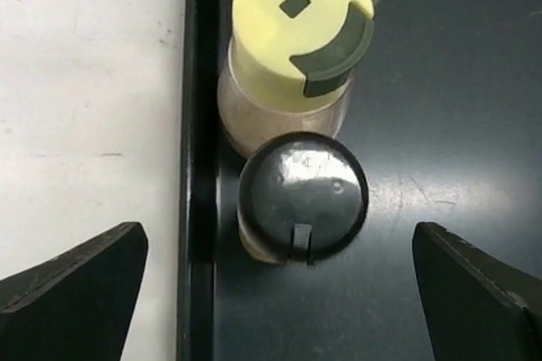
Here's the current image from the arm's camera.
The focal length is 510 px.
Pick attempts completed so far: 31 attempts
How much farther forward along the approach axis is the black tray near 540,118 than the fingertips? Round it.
0.13 m
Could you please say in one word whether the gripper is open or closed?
Open
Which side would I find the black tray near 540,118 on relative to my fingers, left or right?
Right
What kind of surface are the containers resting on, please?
A dark, smooth, scratched surface
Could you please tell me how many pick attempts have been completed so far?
31 attempts
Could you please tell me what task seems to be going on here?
The gripper seems to be moving in to grasp a container with a round lid.
